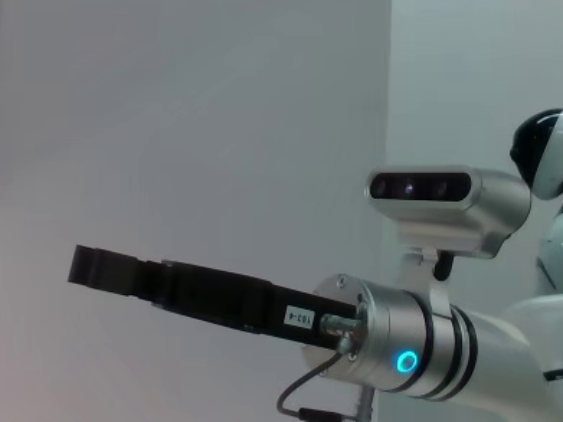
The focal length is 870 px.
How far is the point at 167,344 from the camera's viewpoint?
0.835 meters

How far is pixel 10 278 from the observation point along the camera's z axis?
0.855 metres

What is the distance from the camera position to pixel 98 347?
840 mm

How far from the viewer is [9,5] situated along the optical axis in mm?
875

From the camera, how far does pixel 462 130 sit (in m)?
2.465

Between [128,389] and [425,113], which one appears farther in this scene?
[425,113]

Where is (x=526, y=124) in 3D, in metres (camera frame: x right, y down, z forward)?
(0.557, -0.198, 2.036)

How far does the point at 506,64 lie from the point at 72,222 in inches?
72.90

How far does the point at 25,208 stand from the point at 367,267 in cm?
34.1

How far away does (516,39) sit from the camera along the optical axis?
2459 millimetres

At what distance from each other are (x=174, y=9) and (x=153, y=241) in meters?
0.230

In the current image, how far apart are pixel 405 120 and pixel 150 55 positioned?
168.8 cm

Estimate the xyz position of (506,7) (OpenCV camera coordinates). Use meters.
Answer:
(0.619, -0.562, 2.463)

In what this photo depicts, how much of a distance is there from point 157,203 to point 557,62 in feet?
6.146

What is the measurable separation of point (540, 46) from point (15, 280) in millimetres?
1944

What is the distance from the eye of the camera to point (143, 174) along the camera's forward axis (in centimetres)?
85.1

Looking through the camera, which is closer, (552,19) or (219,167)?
(219,167)

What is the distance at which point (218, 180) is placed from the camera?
0.846 meters

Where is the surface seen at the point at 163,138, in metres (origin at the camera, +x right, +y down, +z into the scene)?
(-0.116, -0.071, 0.853)

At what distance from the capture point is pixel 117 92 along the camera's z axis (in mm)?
861

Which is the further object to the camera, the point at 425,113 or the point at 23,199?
the point at 425,113
